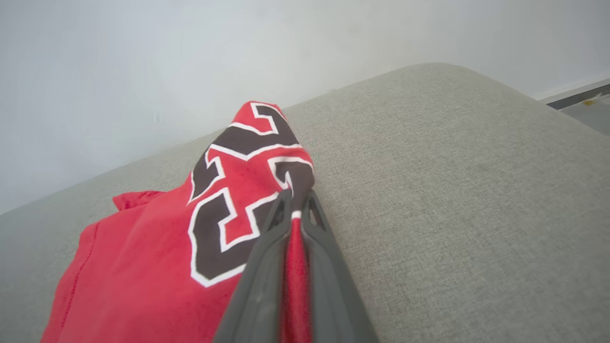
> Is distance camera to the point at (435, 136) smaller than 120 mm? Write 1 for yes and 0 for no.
0
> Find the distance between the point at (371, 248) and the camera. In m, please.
0.144 m
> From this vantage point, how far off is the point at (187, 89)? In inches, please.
18.2 in
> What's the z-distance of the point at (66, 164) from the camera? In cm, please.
51.7 cm
